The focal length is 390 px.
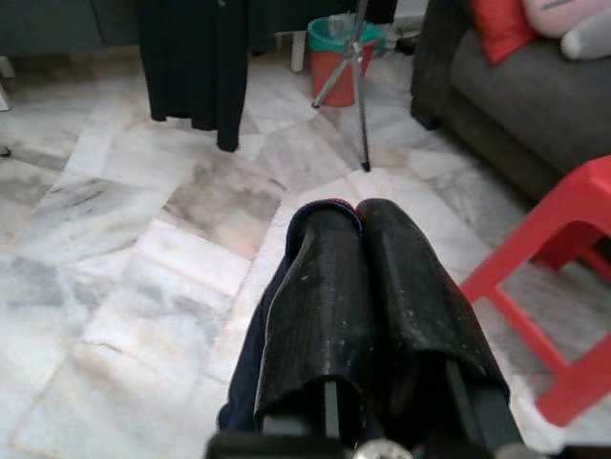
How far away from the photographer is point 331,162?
123.5cm

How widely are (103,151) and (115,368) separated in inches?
28.03

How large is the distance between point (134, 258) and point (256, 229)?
30.4 cm

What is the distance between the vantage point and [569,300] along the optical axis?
92.5cm

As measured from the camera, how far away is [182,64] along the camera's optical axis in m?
0.936

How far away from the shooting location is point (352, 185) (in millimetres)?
1167

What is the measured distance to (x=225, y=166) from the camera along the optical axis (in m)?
1.179

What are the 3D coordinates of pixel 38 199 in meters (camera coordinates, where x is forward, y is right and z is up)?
(1.039, -0.718, 0.062)

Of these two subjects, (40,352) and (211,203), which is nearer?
(40,352)

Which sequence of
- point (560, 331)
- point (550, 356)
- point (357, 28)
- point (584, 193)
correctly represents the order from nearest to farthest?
point (584, 193), point (550, 356), point (560, 331), point (357, 28)

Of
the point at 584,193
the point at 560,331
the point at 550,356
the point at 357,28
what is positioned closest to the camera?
the point at 584,193

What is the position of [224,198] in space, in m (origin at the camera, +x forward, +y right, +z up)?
(1.088, -0.227, 0.068)

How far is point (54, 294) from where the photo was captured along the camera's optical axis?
85.2 cm

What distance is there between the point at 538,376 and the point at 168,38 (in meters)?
1.115

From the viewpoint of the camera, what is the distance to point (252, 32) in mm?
841

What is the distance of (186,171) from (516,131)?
3.030 feet

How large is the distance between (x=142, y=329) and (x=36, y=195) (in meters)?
0.541

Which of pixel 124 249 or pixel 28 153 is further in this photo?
pixel 28 153

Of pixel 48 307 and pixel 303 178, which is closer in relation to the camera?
pixel 48 307

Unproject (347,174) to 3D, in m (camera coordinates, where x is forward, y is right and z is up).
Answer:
(1.196, 0.127, 0.149)

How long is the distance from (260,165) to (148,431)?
2.491ft

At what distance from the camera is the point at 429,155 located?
1.303 m

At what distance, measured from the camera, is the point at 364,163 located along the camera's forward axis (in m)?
1.208
